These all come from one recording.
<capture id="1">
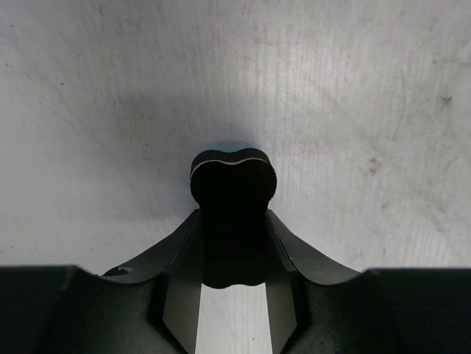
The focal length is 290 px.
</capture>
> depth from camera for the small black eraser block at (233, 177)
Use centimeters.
13.4 cm
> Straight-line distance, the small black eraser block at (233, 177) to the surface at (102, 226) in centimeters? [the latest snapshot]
8.5 cm
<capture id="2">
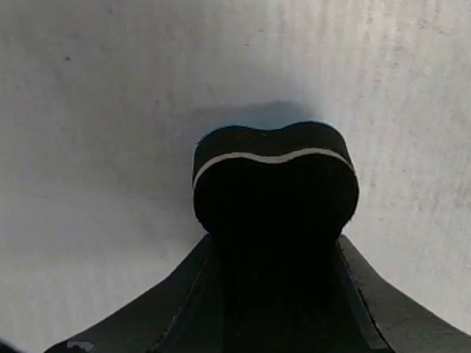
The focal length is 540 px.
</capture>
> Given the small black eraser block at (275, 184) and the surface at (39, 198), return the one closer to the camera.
The small black eraser block at (275, 184)
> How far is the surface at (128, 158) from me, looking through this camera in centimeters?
14.8 cm
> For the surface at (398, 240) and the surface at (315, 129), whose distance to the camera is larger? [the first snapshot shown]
The surface at (398, 240)
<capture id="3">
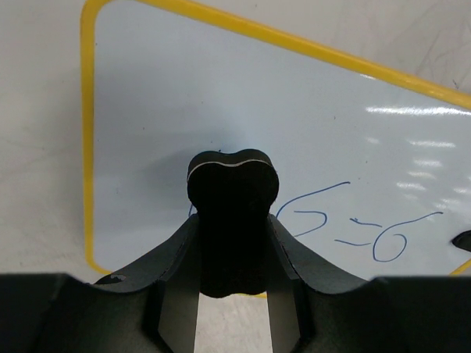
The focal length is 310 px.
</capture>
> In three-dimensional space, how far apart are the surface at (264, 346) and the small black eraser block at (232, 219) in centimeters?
22.3 cm
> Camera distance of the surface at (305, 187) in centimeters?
19.5 cm
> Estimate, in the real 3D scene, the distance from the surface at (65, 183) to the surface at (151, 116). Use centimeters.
14.3 cm
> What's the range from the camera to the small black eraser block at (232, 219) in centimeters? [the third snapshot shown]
13.7 cm
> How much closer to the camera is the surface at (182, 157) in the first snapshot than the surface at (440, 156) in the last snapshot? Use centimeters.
3.5 cm
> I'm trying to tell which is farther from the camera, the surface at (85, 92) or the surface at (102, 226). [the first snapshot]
The surface at (102, 226)
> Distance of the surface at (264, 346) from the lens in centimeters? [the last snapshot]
30.0 cm
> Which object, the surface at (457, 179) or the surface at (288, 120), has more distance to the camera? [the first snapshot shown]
The surface at (457, 179)
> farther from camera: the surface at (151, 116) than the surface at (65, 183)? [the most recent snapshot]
No
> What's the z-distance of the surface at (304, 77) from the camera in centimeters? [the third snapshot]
15.2 cm
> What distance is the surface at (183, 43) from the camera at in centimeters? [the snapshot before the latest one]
13.7 cm
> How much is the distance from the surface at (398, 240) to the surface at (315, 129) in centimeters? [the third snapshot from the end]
9.9 cm
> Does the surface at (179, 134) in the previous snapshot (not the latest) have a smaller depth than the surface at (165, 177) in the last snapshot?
Yes
